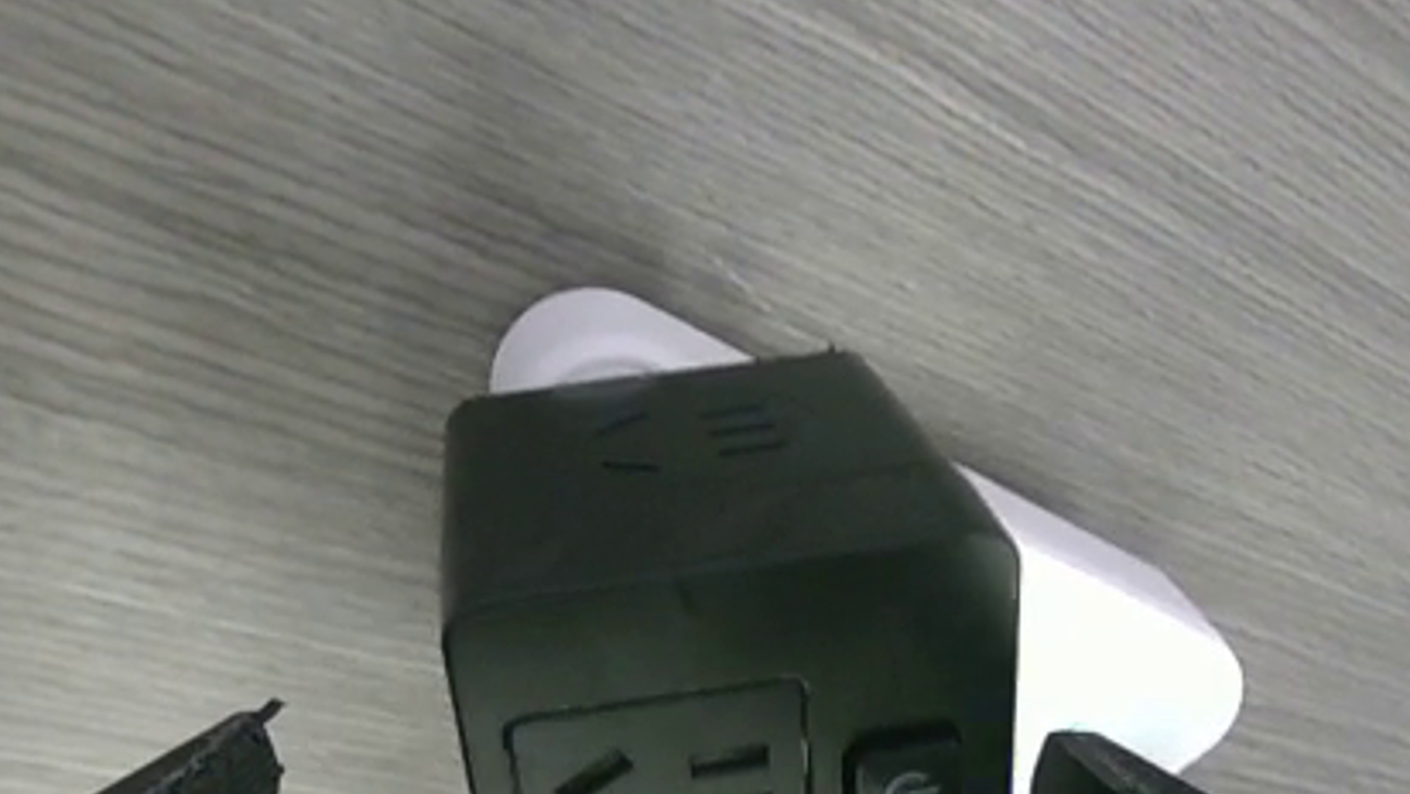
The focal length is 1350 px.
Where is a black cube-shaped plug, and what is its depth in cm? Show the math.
Position in the image: (734, 600)
Edge pixels: (461, 724), (1014, 650)
Span in the image = sqrt((1014 - 461)^2 + (724 - 650)^2) = 558 px
True span ≈ 5.5 cm
Distance from the camera = focal length * true span / span in the image = 1350 * 5.5 / 558 = 13.3 cm
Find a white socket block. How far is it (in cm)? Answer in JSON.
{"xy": [1120, 662], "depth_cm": 22.0}
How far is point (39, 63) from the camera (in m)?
0.17
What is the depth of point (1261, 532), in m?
0.29
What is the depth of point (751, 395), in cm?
15.8
